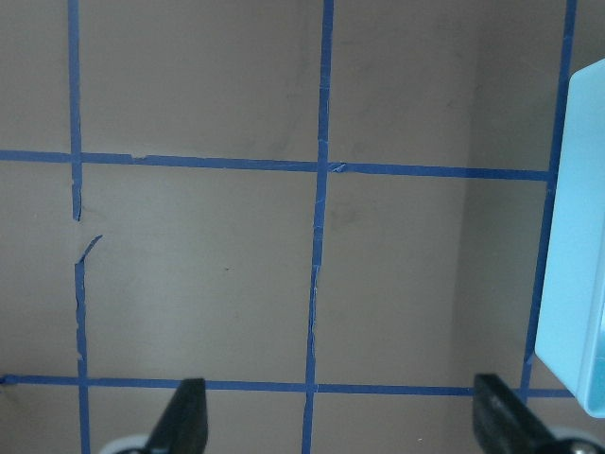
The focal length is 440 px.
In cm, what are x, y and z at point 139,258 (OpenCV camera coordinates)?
(-17.5, 3.6, 45.3)

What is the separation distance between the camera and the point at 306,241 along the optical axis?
45.4 cm

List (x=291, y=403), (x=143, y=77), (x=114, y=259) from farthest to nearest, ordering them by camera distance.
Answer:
(x=291, y=403) > (x=114, y=259) > (x=143, y=77)

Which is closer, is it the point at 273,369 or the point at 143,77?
the point at 143,77

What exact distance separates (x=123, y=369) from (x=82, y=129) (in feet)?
0.838

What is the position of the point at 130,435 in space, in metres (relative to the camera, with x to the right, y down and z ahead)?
(-0.197, 0.235, 0.485)

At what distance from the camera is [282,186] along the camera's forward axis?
1.457 ft

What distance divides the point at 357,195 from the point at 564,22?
26.2cm

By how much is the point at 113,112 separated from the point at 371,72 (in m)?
0.256

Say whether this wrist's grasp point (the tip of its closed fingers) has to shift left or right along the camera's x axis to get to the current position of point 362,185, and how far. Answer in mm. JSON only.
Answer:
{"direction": "right", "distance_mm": 45}

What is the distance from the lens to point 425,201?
45.0 centimetres

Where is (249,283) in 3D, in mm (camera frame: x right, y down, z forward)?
(-62, 62, 459)

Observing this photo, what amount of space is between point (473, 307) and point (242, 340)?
0.250 metres

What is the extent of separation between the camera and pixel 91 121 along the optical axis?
430 millimetres

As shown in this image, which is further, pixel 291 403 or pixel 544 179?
pixel 291 403

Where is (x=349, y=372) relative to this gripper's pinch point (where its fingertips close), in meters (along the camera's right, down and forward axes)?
(0.034, 0.102, 0.318)

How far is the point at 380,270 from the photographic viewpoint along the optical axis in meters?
0.460

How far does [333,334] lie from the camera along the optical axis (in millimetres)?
470

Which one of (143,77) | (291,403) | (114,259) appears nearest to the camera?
(143,77)

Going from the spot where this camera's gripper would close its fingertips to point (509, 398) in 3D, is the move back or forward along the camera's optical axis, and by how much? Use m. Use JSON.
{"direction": "back", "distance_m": 0.035}

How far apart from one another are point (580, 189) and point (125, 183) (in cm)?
44.5

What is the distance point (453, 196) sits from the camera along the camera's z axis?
0.449 meters

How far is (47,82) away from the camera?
42.3 centimetres

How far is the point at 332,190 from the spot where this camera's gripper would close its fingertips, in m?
0.301

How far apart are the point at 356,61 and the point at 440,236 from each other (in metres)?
0.197

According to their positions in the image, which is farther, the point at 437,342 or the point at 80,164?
the point at 437,342

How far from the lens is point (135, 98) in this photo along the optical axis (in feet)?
1.403
